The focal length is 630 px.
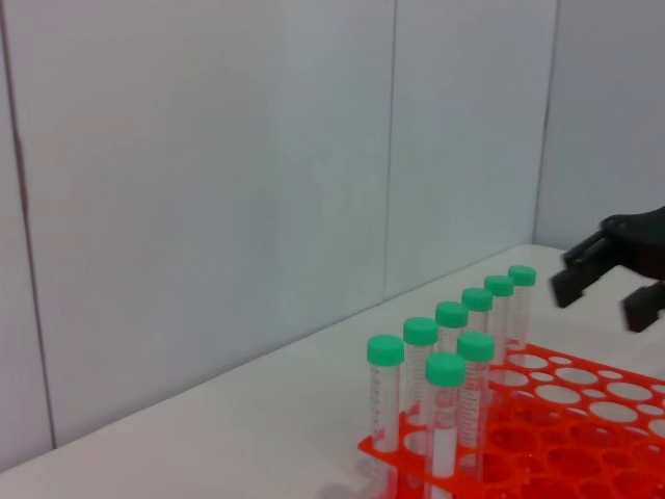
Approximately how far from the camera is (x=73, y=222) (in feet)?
1.444

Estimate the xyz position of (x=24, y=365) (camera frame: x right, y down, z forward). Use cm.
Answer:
(-20.5, 7.7, 43.6)

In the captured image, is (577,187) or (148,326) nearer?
(148,326)

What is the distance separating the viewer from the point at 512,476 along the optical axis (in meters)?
0.338

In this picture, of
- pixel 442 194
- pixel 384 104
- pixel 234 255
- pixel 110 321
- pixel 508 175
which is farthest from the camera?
pixel 508 175

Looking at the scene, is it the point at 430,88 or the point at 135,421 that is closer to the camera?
the point at 135,421

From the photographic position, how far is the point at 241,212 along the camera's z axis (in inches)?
21.48

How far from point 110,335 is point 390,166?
1.141 feet

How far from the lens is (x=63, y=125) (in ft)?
1.384

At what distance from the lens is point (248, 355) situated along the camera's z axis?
587 mm

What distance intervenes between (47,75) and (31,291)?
0.143 metres

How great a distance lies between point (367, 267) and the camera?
2.271 ft

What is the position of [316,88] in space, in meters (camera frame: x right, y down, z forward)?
(-0.008, -0.150, 0.582)

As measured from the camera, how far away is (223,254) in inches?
21.32

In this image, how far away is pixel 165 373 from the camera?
1.713 ft

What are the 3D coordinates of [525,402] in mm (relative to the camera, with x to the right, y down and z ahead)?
(130, 98, 415)

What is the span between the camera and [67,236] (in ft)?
1.438

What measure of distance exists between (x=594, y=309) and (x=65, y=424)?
555 mm

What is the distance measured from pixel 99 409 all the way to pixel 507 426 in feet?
0.977

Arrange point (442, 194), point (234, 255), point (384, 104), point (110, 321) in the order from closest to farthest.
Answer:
point (110, 321) < point (234, 255) < point (384, 104) < point (442, 194)

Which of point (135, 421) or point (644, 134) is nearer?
point (135, 421)

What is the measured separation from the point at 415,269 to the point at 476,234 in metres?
0.139

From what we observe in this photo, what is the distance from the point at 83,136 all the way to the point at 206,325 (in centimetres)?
19.0
